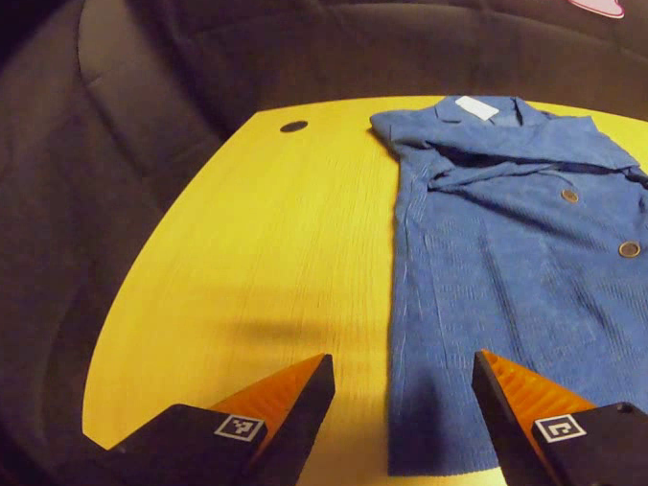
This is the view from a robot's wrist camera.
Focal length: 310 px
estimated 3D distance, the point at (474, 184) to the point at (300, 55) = 490 mm
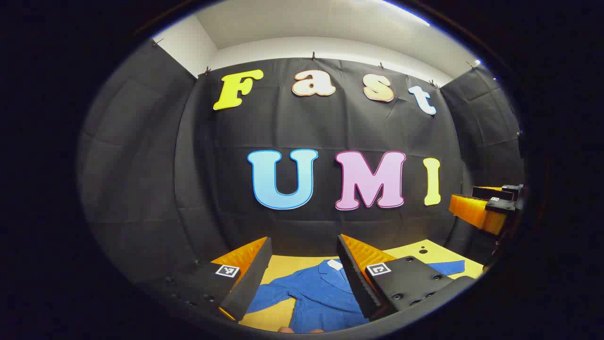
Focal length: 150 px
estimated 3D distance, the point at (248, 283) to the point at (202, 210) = 811 mm
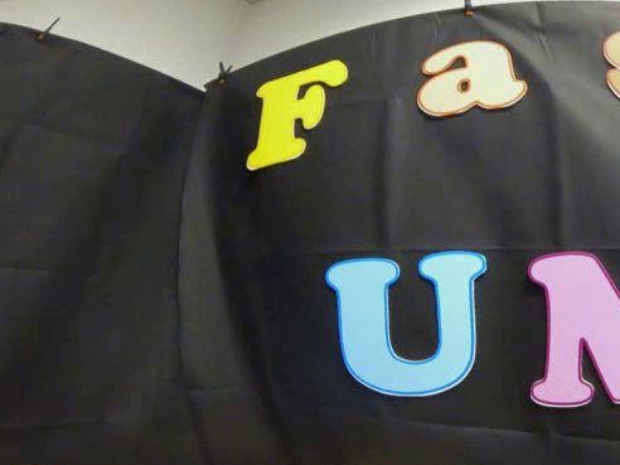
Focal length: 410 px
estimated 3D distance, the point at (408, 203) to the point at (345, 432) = 621 mm
